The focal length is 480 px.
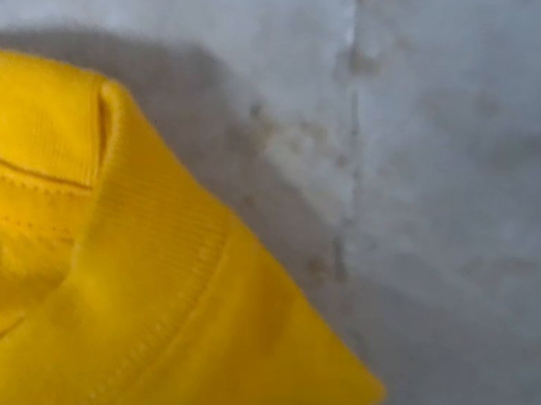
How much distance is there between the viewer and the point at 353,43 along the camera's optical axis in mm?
75

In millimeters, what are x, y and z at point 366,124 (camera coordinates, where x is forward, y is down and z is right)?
(78, -10, 12)

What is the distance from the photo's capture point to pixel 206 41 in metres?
0.075

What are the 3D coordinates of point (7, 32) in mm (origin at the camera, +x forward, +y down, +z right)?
(76, -29, -45)

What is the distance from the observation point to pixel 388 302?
0.087 m

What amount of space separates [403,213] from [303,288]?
0.061 ft

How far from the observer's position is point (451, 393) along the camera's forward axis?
9.1cm

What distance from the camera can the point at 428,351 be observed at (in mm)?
89

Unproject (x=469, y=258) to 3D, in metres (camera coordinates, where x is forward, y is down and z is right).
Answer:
(0.084, 0.008, 0.026)

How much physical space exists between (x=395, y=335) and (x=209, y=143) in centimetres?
4.1

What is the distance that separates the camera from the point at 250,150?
3.16 inches

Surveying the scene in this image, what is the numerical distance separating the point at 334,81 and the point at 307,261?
2.7cm

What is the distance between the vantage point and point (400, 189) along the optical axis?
8.1 centimetres

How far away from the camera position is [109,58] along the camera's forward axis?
0.252 feet

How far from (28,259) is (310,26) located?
0.059m

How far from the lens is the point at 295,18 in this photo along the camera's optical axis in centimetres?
7.4

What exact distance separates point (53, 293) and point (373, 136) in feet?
0.185
